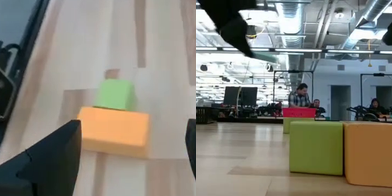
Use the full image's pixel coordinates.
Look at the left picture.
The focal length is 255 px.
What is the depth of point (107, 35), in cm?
31.3
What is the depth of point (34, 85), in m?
0.288
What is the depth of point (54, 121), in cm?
25.6
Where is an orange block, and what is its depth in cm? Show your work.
Pixel: (115, 131)
Edges: (111, 154), (116, 109)
Span in pixels = √((116 - 111)² + (154 - 109)²) = 45 px
Real span ≈ 3.9 cm
Distance = focal length × real span / span in pixels = 255 × 3.9 / 45 = 22.1 cm
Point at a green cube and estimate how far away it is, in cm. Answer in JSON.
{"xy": [115, 94], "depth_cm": 22.5}
